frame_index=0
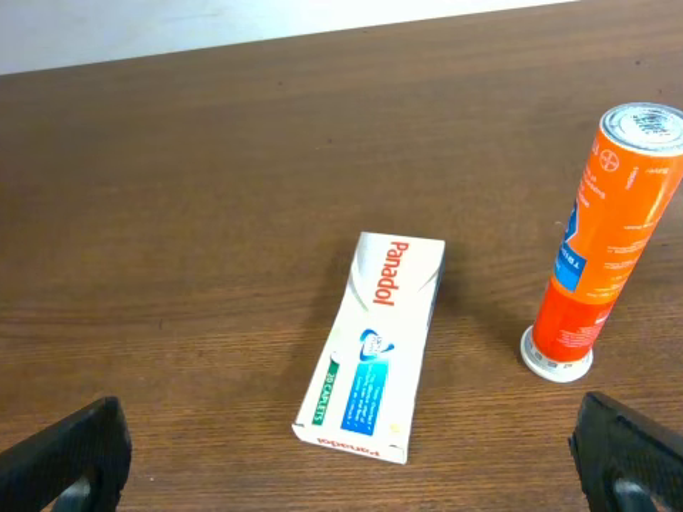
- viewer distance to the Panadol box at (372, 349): 22.1cm
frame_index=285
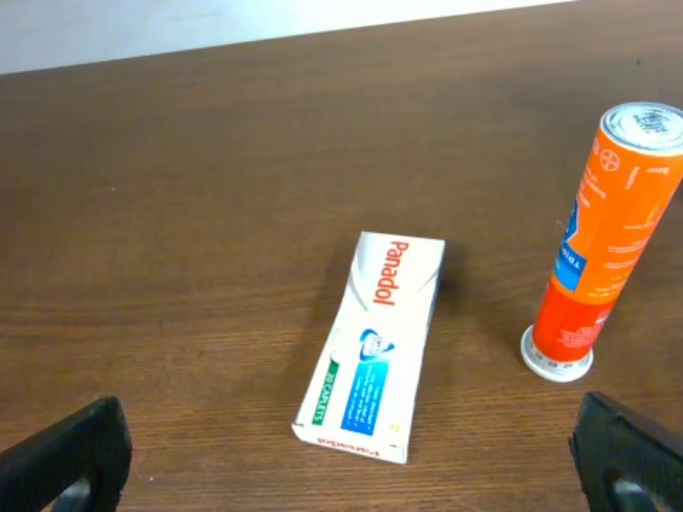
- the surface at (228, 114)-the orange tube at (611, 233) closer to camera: the orange tube at (611, 233)
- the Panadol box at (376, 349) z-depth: 22.0cm
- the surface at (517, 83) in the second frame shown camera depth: 42.4cm
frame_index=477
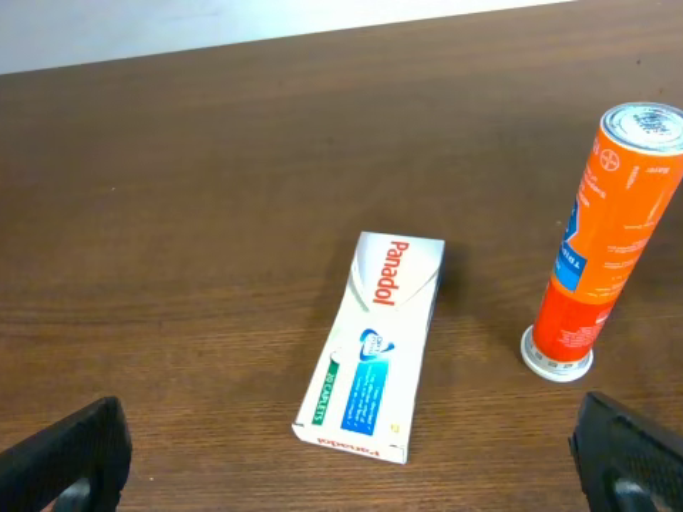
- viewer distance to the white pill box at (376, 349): 22.0cm
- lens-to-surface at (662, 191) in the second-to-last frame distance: 13.9cm
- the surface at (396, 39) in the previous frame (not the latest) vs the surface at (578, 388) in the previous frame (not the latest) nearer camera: the surface at (578, 388) in the previous frame (not the latest)
